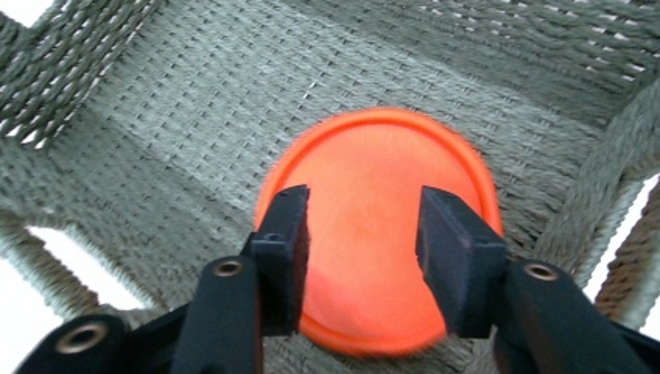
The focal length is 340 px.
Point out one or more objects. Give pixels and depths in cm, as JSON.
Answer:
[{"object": "plate", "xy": [366, 179], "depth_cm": 21.5}]

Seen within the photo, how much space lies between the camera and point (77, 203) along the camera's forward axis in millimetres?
238

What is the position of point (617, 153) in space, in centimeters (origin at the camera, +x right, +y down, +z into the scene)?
(14.2, -1.6, 16.6)

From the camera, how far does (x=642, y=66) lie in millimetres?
186

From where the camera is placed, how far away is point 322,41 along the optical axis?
270 millimetres

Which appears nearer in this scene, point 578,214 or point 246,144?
point 578,214

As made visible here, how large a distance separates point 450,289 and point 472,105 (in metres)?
0.182

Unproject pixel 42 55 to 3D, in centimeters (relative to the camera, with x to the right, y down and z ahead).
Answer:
(-22.4, -10.3, 26.2)

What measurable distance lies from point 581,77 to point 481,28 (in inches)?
2.75

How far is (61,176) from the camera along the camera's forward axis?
0.271 metres

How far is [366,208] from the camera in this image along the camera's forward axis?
8.28 inches

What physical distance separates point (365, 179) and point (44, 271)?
16.5cm

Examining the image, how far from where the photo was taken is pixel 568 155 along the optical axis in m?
0.207

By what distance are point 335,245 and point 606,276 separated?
132mm

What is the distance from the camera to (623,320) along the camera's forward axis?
0.091m

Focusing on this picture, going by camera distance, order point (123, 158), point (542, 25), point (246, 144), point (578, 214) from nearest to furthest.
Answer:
1. point (578, 214)
2. point (542, 25)
3. point (246, 144)
4. point (123, 158)

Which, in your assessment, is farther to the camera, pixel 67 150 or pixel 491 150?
pixel 67 150

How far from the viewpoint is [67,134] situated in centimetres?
30.2
